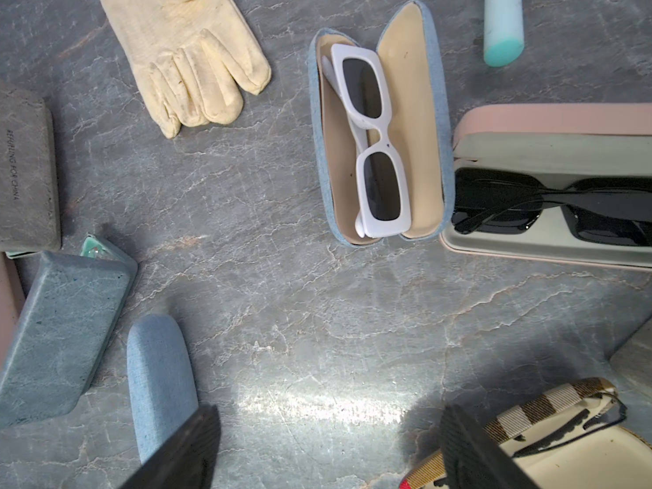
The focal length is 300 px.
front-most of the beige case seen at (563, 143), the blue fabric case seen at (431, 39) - The beige case.
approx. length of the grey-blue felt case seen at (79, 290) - 16.0 centimetres.
